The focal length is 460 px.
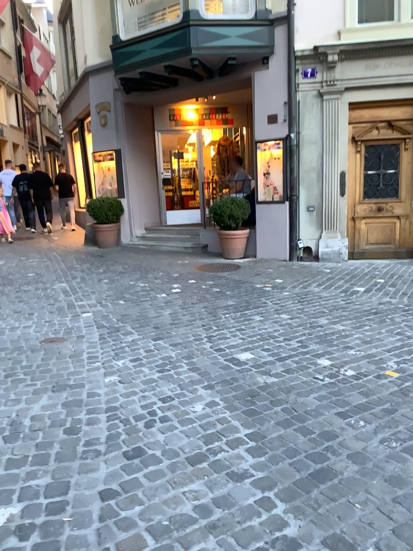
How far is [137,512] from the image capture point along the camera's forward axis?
1740mm

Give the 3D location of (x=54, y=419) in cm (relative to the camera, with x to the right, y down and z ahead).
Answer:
(-82, 81, 248)

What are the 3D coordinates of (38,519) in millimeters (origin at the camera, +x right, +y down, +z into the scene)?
(-634, 946, 1738)

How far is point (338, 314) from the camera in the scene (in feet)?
14.7

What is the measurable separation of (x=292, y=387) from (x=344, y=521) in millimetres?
1162

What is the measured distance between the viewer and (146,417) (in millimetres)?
2465

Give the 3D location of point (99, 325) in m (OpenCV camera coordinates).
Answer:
(-0.98, 0.51, 4.20)

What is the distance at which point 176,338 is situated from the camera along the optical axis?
383 centimetres

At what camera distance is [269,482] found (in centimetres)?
188

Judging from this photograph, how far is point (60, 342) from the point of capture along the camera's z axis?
12.3ft

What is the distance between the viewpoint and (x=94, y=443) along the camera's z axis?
223 cm

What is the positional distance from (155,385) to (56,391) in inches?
24.0

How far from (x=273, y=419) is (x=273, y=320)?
6.34ft

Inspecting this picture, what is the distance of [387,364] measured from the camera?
314 cm

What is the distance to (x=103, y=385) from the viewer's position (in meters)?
2.90

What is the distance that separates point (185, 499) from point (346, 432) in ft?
2.95

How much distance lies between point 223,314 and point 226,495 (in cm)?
274

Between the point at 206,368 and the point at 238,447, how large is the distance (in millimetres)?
1039
